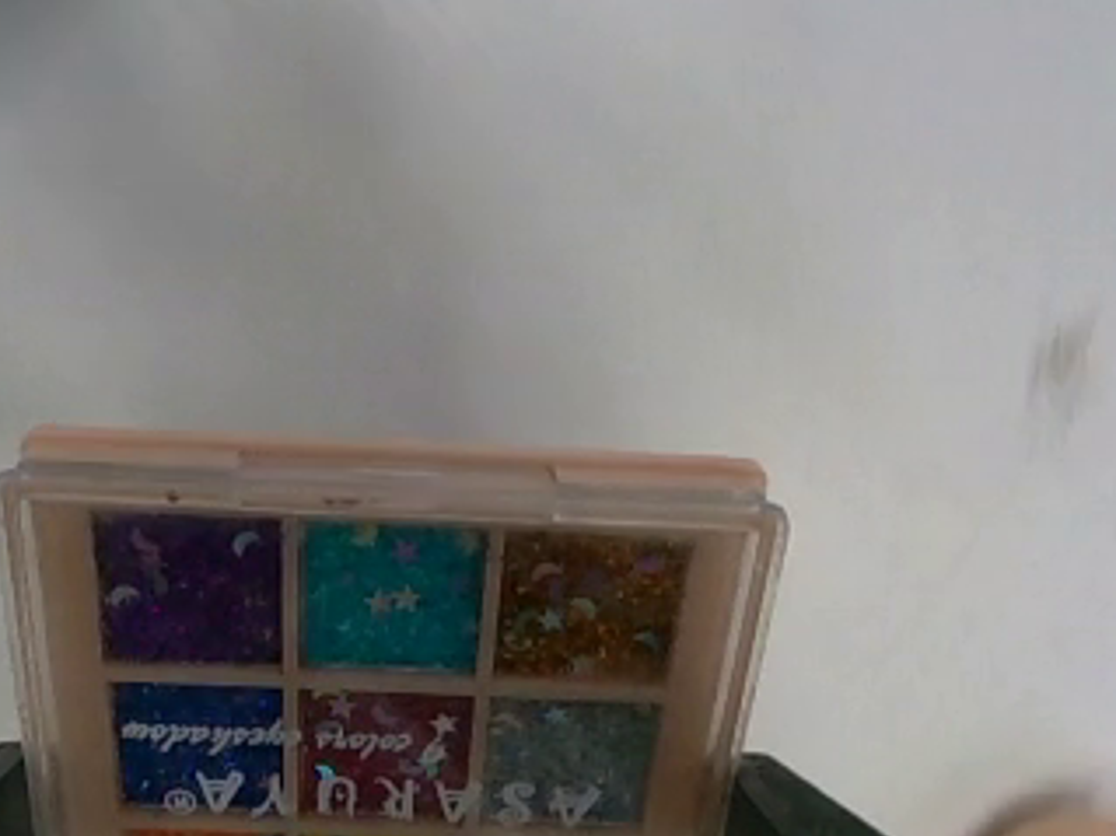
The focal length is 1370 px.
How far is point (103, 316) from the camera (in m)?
0.194
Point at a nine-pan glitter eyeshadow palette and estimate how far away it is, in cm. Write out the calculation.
Pixel: (383, 718)
Edge pixels: (25, 725), (731, 757)
Size in the image = √((731 − 25)² + (757 − 725)²) = 707 px
Physical size ≈ 7.0 cm
Depth = focal length × physical size ÷ size in the image = 1370 × 7.0 ÷ 707 = 13.6 cm
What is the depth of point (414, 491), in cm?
12.1
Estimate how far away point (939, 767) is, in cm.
27.5
